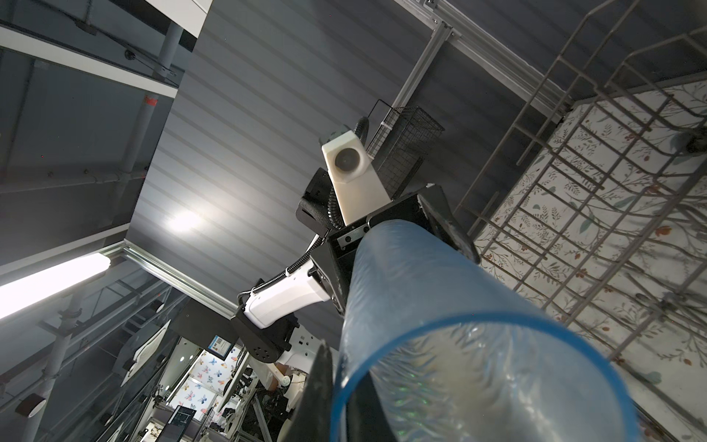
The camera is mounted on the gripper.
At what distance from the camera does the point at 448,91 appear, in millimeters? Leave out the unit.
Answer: 684
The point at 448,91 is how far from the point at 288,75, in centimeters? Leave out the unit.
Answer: 44.5
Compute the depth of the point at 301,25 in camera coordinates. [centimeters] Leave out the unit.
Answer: 66.0
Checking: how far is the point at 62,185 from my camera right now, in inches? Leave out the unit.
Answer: 85.6
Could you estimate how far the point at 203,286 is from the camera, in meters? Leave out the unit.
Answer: 0.845
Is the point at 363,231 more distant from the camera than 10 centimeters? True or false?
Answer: true
